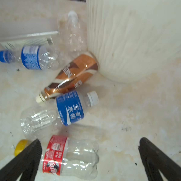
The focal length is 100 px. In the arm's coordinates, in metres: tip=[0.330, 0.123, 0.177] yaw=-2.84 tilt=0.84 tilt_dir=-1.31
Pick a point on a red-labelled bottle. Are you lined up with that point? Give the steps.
Red-labelled bottle: pixel (71, 157)
Going straight down, the gripper lands at: (85, 134)
Offset right in the picture: about -0.026 m
Offset up in the picture: about -0.033 m
Picture right, in the arm's axes = (cos(yaw), sin(yaw)) = (cos(-2.84), sin(-2.84)) = (-0.955, -0.297)
Picture up, in the arm's axes = (-sin(yaw), cos(yaw)) = (0.297, -0.955)
Move = offset right * picture right + offset up * picture up = -0.026 * (-0.955, -0.297) + (-0.033) * (0.297, -0.955) = (0.015, 0.039) m
Target = tip + move = (0.330, 0.123) + (0.015, 0.039) = (0.345, 0.162) m
Length of the move = sqrt(0.015^2 + 0.039^2) = 0.042 m
Lined up (within 0.02 m)? 0.042 >= 0.02, so no
